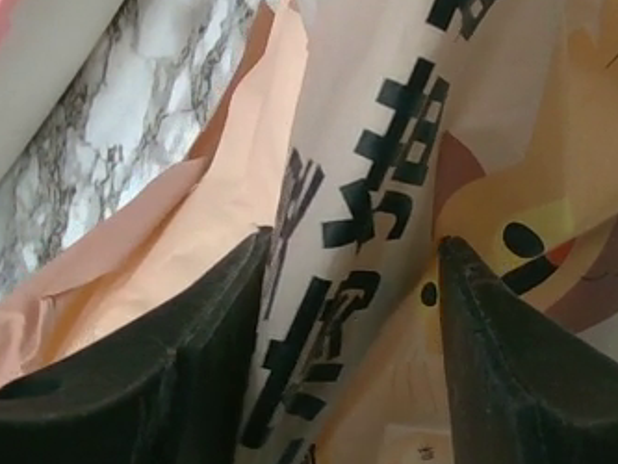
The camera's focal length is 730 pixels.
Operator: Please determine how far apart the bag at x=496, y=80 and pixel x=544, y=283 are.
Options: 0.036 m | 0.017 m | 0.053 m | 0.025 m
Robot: 0.053 m
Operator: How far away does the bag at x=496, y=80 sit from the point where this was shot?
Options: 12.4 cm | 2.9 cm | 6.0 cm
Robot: 12.4 cm
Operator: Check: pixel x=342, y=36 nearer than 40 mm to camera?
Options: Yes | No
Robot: No
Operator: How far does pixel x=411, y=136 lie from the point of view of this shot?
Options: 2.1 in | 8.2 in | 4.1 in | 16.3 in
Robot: 4.1 in
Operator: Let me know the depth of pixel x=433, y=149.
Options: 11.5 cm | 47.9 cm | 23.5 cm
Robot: 11.5 cm
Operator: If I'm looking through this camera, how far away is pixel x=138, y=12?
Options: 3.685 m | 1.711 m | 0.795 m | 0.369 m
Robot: 0.369 m
